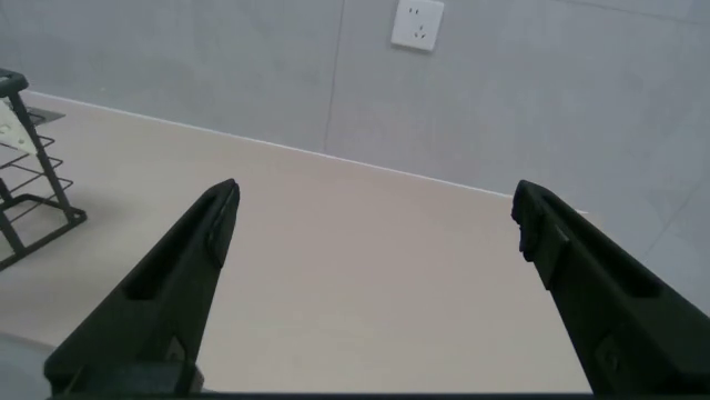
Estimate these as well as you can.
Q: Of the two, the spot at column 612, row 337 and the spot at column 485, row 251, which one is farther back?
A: spot at column 485, row 251
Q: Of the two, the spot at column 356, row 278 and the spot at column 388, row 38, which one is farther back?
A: spot at column 388, row 38
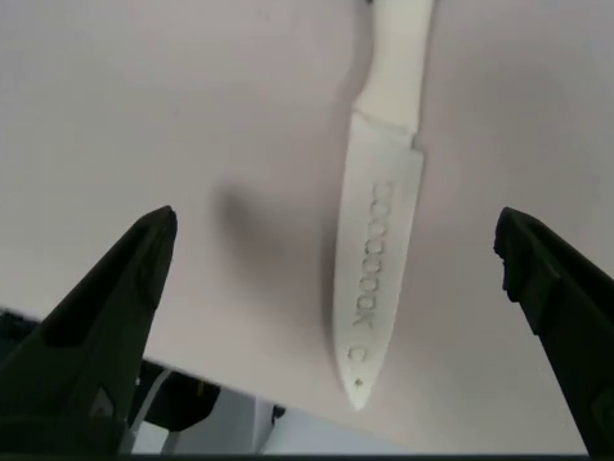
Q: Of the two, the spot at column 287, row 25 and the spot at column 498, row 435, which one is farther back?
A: spot at column 498, row 435
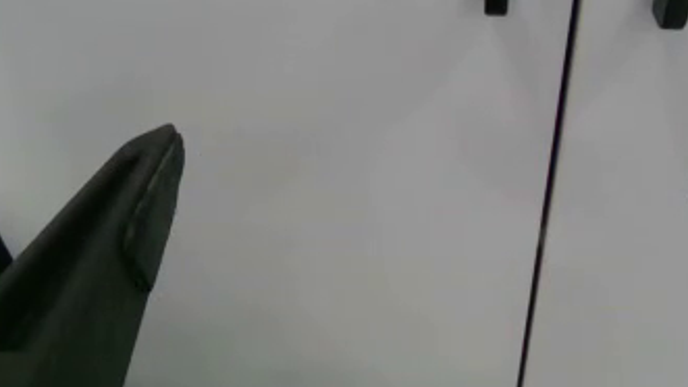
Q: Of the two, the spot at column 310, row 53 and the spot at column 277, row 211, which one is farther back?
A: spot at column 277, row 211
